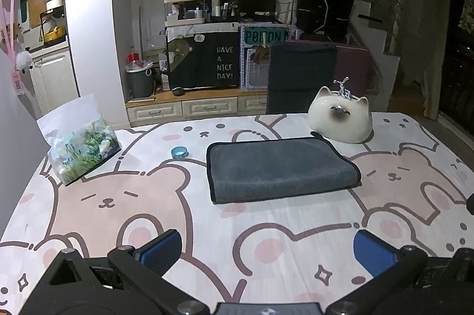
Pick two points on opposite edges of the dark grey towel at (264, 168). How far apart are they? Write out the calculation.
True size ≈ 30.2 cm
Endpoints: (207, 174), (350, 161)
Apparent size = √((350 - 207)² + (174 - 161)²) = 144 px
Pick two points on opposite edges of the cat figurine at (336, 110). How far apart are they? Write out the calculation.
True size ≈ 17.8 cm
Endpoints: (318, 91), (364, 140)
Apparent size = √((364 - 318)² + (140 - 91)²) = 67 px
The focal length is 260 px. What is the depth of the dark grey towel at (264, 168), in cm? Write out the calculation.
Depth = focal length × true size / apparent size = 260 × 30.2 / 144 = 54.5 cm
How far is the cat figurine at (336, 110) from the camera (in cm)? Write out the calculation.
Depth = focal length × true size / apparent size = 260 × 17.8 / 67 = 69.1 cm
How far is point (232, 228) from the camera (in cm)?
42.7
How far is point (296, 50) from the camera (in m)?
1.23
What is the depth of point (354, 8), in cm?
184.1
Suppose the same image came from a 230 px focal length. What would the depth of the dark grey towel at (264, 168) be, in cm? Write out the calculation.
Depth = focal length × true size / apparent size = 230 × 30.2 / 144 = 48.2 cm
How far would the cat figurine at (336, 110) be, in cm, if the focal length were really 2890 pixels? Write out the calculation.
Depth = focal length × true size / apparent size = 2890 × 17.8 / 67 = 767.8 cm
